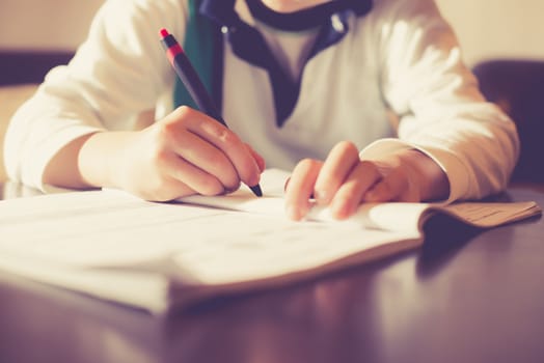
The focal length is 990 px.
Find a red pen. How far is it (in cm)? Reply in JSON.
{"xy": [192, 83], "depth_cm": 67.8}
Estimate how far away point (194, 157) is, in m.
0.626
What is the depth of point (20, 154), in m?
0.805
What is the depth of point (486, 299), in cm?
48.0
